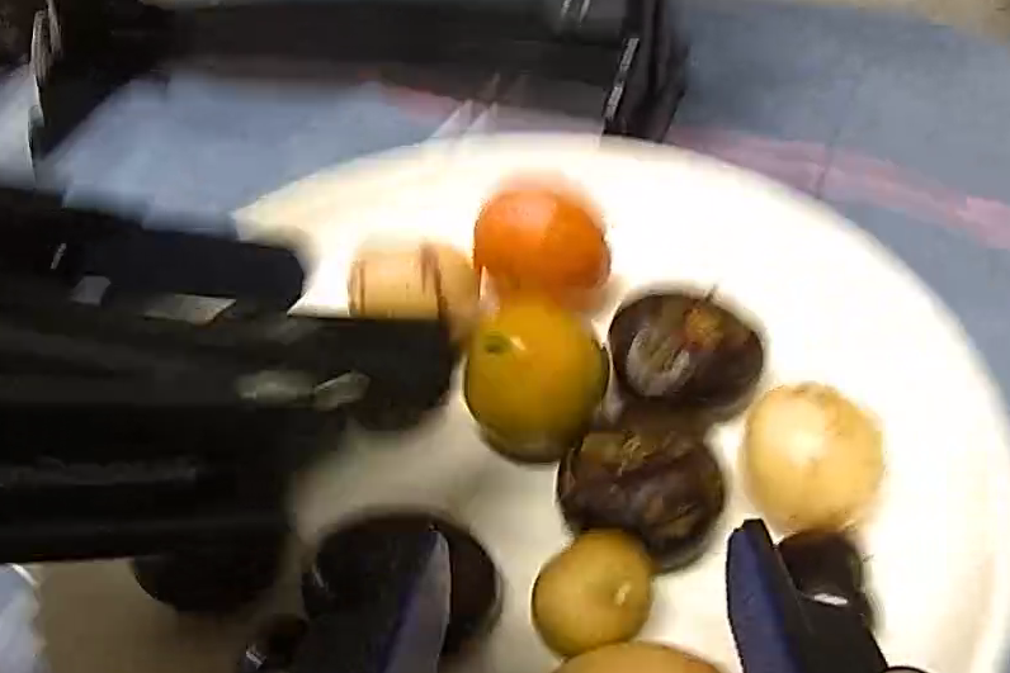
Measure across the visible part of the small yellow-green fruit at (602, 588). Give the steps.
Actual size ≈ 2.8 cm
Edge pixels: (530, 609), (654, 573)
Size in pixels = √((654 − 530)² + (609 − 573)²) = 129 px
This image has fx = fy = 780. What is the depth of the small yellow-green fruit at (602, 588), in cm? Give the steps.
Depth = focal length × actual size / size in pixels = 780 × 2.8 / 129 = 16.9 cm
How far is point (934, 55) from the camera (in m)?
0.384
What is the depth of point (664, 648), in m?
0.142
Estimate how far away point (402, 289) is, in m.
0.220
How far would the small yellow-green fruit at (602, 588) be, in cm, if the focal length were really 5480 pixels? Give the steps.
Depth = focal length × actual size / size in pixels = 5480 × 2.8 / 129 = 118.9 cm
